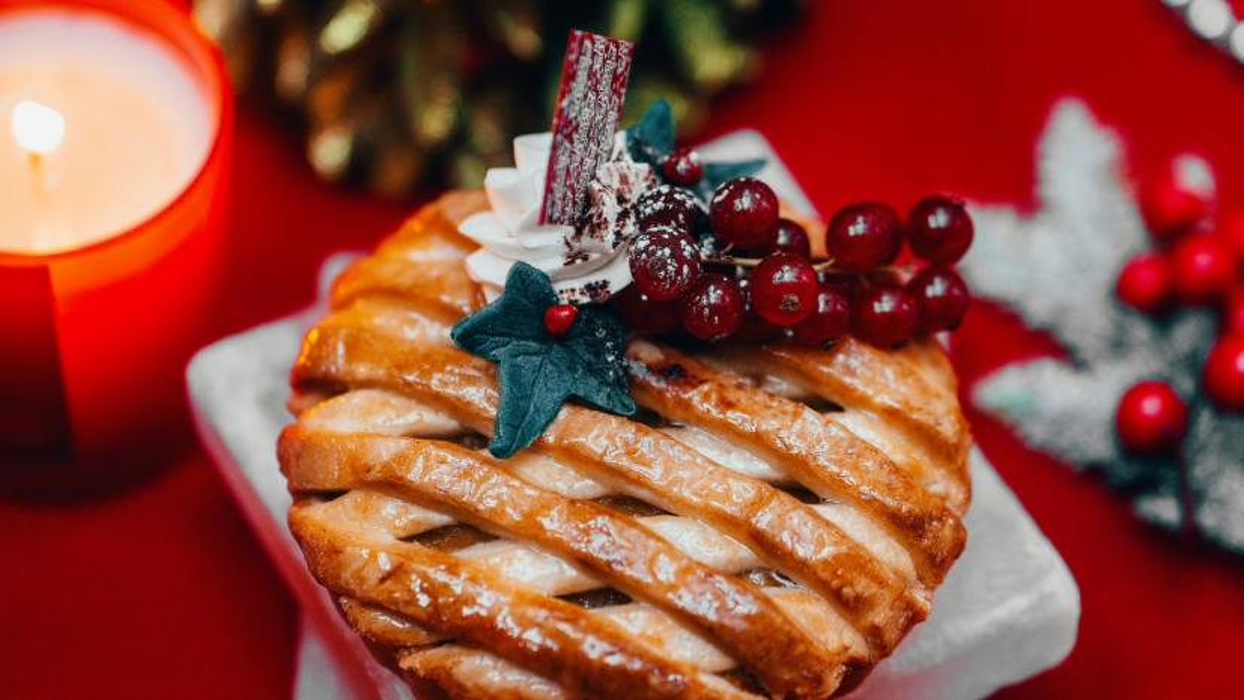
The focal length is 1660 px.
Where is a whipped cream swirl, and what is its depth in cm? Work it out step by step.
Location: (558, 244)
Endpoints: (465, 235), (655, 187)
Size in the image = sqrt((655 - 465)^2 + (235 - 187)^2) = 196 px
True size: about 2.5 cm
Depth = focal length * true size / size in the image = 1660 * 2.5 / 196 = 21.2 cm
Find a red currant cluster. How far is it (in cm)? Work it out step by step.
Location: (790, 268)
Endpoints: (631, 256), (961, 280)
Size in the image = sqrt((961 - 631)^2 + (280 - 256)^2) = 331 px
True size: about 4.4 cm
Depth = focal length * true size / size in the image = 1660 * 4.4 / 331 = 22.1 cm
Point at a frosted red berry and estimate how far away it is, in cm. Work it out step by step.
Location: (1151, 419)
Endpoints: (1142, 455), (1159, 381)
Size in the image = sqrt((1159 - 1142)^2 + (455 - 381)^2) = 76 px
True size: about 1.2 cm
Depth = focal length * true size / size in the image = 1660 * 1.2 / 76 = 26.2 cm
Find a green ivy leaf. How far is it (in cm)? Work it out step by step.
Location: (545, 359)
Endpoints: (486, 306), (632, 414)
Size in the image = sqrt((632 - 486)^2 + (414 - 306)^2) = 182 px
True size: about 2.3 cm
Depth = focal length * true size / size in the image = 1660 * 2.3 / 182 = 21.0 cm
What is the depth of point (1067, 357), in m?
0.291
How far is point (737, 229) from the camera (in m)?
0.214
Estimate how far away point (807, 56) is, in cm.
32.8
